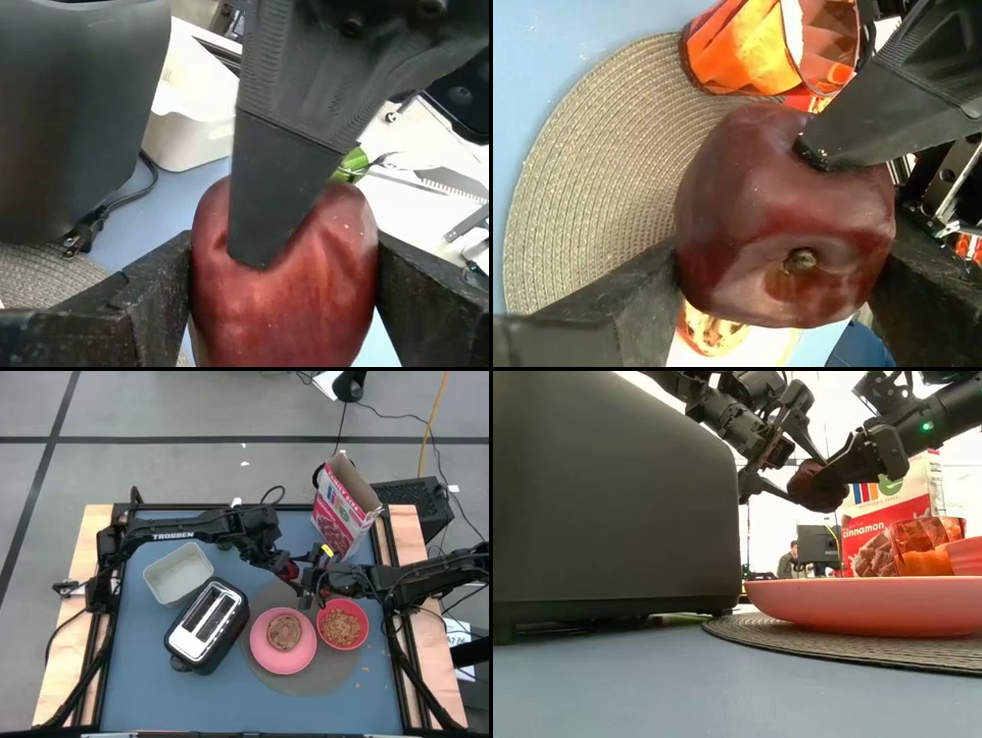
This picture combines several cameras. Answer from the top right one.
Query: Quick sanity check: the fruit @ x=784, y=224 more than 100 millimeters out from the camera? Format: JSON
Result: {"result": false}
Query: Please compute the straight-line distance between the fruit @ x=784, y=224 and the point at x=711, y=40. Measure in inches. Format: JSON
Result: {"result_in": 7.4}
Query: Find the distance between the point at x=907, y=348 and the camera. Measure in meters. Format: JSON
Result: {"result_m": 0.076}
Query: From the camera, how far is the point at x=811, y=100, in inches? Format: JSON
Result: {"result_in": 10.5}
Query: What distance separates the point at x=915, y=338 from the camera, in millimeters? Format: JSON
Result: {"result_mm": 72}
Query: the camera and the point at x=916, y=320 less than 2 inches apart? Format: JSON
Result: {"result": false}
